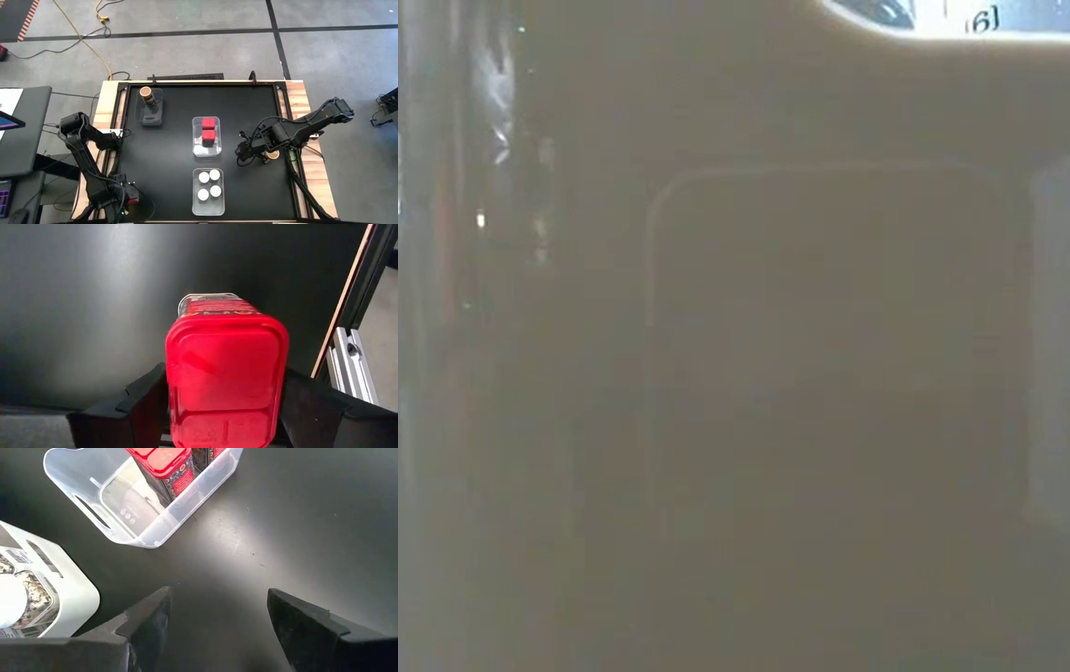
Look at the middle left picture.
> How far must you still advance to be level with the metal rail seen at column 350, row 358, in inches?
1.9
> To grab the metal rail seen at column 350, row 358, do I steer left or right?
right
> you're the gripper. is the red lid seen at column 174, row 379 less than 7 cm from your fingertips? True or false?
True
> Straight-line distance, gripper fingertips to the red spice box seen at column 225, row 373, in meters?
0.030
